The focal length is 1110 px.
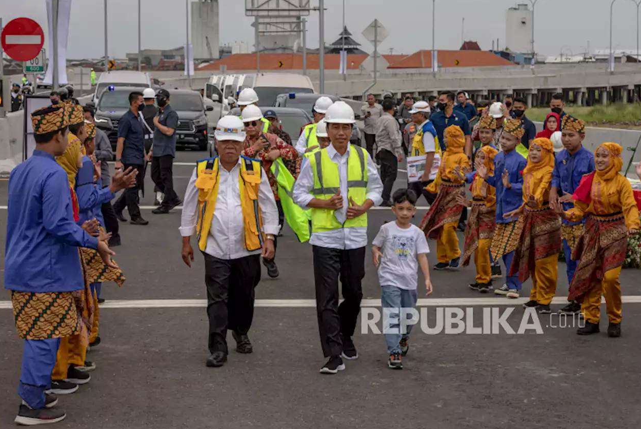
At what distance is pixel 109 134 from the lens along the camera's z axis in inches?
1126

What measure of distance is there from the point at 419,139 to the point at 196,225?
6371mm

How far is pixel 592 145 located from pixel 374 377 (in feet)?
61.7

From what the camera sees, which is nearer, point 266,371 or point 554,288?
point 266,371

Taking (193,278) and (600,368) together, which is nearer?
(600,368)

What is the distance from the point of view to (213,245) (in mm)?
8326

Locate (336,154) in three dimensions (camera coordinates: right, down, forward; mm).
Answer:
(120, -446, 8251)

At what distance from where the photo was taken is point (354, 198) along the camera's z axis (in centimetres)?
822

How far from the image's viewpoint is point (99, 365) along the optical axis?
822 cm

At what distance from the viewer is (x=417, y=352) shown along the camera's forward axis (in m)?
8.74

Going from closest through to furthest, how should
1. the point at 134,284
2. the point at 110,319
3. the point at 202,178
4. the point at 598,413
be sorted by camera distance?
1. the point at 598,413
2. the point at 202,178
3. the point at 110,319
4. the point at 134,284

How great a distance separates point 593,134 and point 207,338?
1800cm

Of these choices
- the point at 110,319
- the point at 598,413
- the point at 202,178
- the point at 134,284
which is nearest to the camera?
the point at 598,413

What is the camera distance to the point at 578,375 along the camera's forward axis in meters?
8.03

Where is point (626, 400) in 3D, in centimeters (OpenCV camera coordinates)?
(203, 123, 736)

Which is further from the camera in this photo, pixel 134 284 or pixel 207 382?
pixel 134 284

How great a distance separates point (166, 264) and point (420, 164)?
3670mm

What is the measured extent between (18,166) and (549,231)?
17.3 ft

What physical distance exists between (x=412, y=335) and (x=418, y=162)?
5420 mm

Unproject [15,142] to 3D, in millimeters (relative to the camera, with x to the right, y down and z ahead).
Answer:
(-6670, -1571, 24281)

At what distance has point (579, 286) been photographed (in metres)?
9.47

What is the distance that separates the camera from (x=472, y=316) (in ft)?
33.2

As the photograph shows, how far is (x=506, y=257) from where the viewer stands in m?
11.0
